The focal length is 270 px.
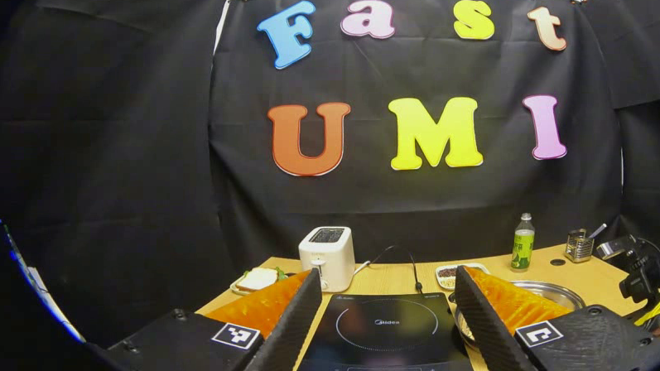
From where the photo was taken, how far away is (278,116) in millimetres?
1003

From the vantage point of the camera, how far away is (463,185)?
2.878ft

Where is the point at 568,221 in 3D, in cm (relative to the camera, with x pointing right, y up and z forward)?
(96.4, -21.2, 76.0)

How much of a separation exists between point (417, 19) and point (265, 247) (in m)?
1.265

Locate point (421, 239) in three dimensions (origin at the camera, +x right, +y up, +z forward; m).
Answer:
(0.332, -0.237, 0.928)

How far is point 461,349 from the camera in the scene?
325 mm

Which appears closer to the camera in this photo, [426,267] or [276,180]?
[426,267]

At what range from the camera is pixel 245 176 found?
3.421ft

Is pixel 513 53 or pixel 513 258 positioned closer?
pixel 513 258

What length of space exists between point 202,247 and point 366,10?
1.304 metres

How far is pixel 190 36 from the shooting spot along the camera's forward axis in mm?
848

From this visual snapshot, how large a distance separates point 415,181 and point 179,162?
896 mm

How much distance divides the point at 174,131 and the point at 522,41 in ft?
4.990

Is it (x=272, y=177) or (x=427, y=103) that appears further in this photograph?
(x=272, y=177)

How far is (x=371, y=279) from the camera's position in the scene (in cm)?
77.7

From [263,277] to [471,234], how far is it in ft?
2.439

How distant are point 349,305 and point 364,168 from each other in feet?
1.851

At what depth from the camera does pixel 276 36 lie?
0.981 metres

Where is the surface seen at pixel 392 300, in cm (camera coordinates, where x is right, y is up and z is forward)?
(13.0, -31.3, 56.4)

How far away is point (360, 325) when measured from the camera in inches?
18.70

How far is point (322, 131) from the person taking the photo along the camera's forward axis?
0.982 metres
